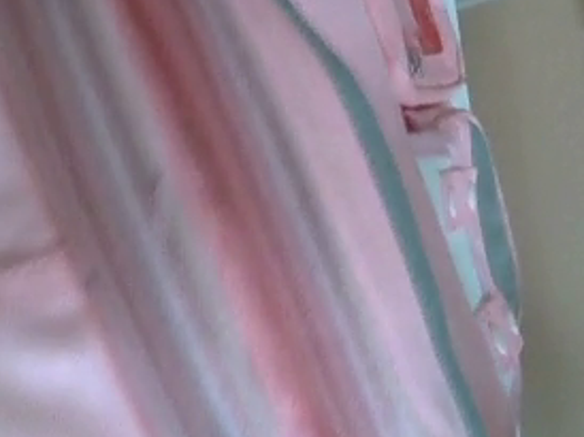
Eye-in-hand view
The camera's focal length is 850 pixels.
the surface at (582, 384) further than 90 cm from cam no
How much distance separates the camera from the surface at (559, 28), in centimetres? 73.4
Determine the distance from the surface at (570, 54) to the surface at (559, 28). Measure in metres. 0.025
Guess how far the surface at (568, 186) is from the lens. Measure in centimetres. 72.8
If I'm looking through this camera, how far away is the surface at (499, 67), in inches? 30.0
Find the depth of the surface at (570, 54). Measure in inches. 28.7
